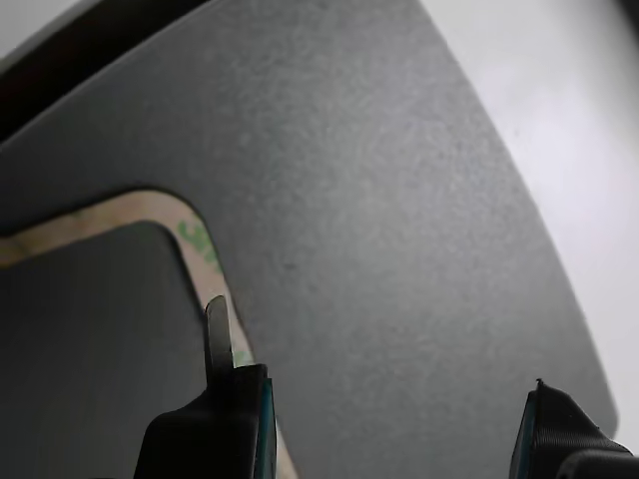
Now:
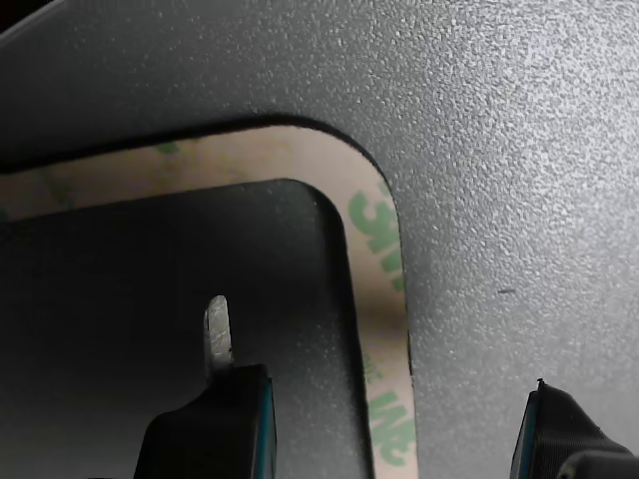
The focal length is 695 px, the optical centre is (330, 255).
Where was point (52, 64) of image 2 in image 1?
[6, 177]
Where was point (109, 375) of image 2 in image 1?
[65, 365]
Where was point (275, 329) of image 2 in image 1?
[155, 315]
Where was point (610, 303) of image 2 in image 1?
[369, 262]
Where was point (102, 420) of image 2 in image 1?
[65, 399]
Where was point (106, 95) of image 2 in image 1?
[38, 190]
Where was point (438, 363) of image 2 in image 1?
[261, 321]
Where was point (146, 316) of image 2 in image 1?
[81, 320]
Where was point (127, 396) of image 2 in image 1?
[78, 378]
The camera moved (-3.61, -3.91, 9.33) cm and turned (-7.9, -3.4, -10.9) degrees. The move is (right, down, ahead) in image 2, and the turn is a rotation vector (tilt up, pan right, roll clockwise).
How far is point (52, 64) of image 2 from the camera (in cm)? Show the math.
In image 1: (6, 177)
Lens distortion: too large to triangulate
Depth ≈ 12.4 cm
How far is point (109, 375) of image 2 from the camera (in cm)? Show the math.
In image 1: (65, 365)
Lens distortion: too large to triangulate
Depth ≈ 15.6 cm
